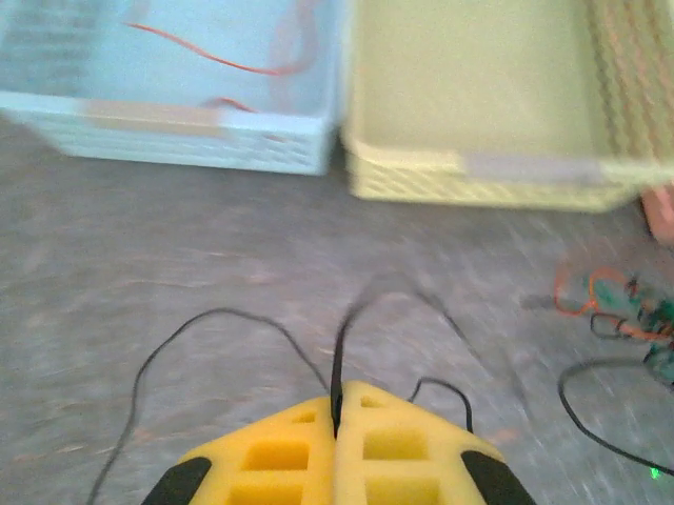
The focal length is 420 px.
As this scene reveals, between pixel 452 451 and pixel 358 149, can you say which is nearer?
pixel 452 451

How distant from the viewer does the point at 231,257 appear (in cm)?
29.4

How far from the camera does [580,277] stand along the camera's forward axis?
0.984 ft

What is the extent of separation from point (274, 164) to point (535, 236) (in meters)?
0.200

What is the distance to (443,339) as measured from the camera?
0.283m

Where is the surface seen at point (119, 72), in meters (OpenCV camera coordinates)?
(-0.171, -0.146, 0.330)

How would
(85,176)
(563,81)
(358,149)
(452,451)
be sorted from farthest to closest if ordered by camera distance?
(563,81) > (85,176) > (358,149) > (452,451)

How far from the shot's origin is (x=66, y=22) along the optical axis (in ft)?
0.979

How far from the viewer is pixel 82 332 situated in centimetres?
27.5

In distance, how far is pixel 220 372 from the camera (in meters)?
0.271

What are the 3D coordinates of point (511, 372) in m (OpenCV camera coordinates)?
(0.121, 0.081, 0.279)

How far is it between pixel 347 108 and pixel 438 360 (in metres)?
0.173

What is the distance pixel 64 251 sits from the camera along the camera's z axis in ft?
0.951

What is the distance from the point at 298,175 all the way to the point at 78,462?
0.237 metres

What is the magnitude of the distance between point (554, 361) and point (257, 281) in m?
0.212

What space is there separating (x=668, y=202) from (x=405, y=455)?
12.77 inches

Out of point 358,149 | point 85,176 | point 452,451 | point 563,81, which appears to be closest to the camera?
point 452,451

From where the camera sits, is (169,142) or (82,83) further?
(82,83)

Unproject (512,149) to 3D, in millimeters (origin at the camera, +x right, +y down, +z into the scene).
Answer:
(142, -81, 324)

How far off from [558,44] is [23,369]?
480 mm

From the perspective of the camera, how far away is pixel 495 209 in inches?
12.29

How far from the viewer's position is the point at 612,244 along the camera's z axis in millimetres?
308

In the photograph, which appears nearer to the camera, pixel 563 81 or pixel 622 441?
pixel 622 441
